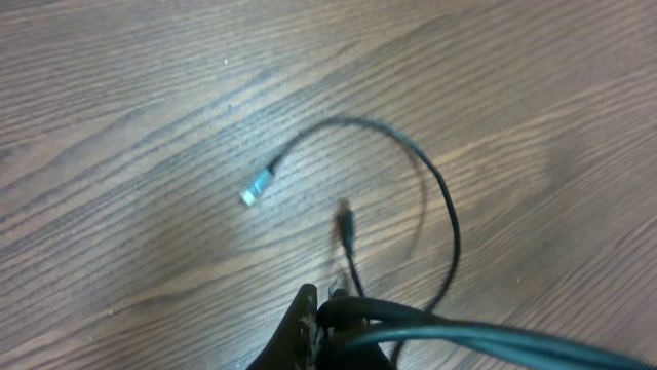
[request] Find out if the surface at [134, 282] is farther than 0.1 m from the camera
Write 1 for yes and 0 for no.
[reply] 1
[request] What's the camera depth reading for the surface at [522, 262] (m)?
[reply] 0.323 m.
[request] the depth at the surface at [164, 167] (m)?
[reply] 0.235 m.
